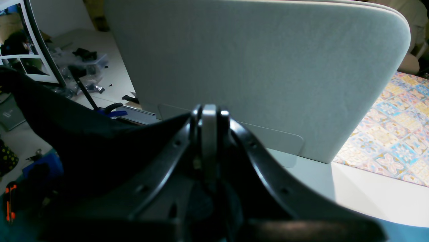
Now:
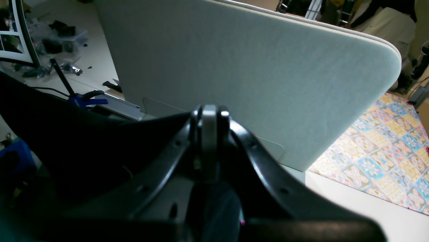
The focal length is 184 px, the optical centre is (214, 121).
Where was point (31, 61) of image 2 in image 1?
[57, 81]
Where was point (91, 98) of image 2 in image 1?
[112, 110]
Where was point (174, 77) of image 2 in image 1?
[184, 79]
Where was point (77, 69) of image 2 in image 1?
[99, 88]
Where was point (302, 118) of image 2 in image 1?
[317, 103]
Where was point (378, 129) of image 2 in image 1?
[408, 113]
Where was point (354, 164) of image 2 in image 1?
[387, 151]
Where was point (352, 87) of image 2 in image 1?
[366, 61]
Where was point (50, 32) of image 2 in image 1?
[74, 58]
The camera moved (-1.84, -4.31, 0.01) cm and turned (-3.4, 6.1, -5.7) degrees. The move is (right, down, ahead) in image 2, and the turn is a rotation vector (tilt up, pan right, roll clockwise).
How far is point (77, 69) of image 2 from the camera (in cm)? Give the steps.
Same point in image 1: (99, 88)
Lens distortion: small
Corrected for the turn = (99, 88) rotated by (3.4, -6.1, 5.7) degrees = (73, 60)
Shift in y = 60 - 69 = -9 px, too small to triangulate
Estimated depth ~ 87.3 cm
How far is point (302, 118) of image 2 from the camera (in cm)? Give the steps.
Same point in image 1: (317, 103)
Lens distortion: small
Corrected for the turn = (317, 103) rotated by (3.4, -6.1, 5.7) degrees = (295, 102)
Shift in y = 102 - 118 = -16 px
Pixels from centre = 102 - 121 = -19 px
Depth = (focal length * move down - pixels from centre * move ahead) / shift = (184 * (-4.31) - (-19) * 0.01) / (-16) = (-793.04 - (-0.19)) / (-16) = -792.85 / (-16) = 49.6 cm
